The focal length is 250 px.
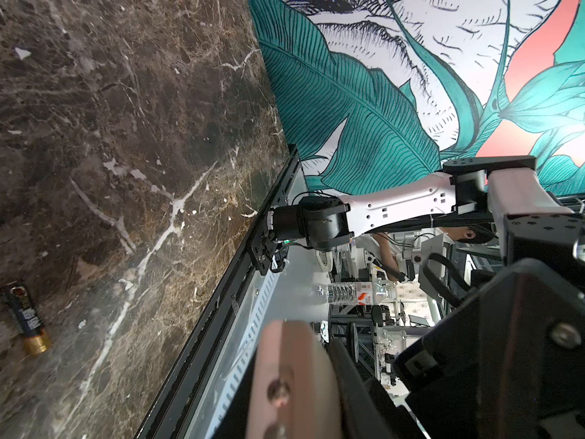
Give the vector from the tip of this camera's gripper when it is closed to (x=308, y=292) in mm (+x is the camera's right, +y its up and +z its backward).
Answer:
(41, -136, -578)

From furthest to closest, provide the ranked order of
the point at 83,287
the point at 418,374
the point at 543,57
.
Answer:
the point at 543,57 → the point at 83,287 → the point at 418,374

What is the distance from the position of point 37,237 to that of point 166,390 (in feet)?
0.552

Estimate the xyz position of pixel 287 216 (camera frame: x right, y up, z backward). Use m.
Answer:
(-0.009, 0.007, -0.454)

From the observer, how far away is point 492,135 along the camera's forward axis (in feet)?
1.936

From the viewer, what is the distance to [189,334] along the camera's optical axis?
275 millimetres

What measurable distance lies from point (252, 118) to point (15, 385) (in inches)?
16.69

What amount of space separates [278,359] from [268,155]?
492 mm

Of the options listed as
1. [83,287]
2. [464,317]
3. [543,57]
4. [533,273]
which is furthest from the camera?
[543,57]

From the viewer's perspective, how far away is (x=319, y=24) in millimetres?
546

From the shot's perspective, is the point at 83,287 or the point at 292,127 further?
the point at 292,127

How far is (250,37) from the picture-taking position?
1.625ft

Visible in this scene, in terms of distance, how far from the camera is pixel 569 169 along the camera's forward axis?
0.594 meters

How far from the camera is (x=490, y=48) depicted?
1.641 ft

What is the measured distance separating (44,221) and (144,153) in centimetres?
9.9

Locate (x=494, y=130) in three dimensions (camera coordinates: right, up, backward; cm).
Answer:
(49.4, 20.4, -58.2)

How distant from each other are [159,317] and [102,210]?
0.349 feet

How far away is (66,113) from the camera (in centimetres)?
18.2

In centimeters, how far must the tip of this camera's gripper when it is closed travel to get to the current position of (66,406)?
18.2

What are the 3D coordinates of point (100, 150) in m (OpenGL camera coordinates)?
(-0.156, 0.053, -0.204)

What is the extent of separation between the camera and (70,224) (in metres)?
0.180

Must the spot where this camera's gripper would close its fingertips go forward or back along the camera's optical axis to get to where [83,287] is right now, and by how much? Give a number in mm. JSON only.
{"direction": "forward", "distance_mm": 89}

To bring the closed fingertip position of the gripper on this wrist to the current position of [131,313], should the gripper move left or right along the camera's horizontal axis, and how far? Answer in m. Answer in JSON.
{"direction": "left", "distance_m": 0.139}

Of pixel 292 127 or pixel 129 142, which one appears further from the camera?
pixel 292 127

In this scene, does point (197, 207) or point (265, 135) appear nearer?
point (197, 207)

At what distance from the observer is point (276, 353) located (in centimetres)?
6.4

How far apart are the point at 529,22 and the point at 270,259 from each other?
0.671 metres
